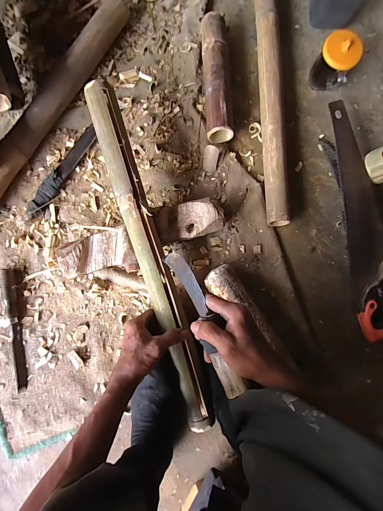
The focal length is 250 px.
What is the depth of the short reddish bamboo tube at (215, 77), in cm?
56.0
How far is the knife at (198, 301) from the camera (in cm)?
38.6
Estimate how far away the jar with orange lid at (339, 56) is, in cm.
55.5
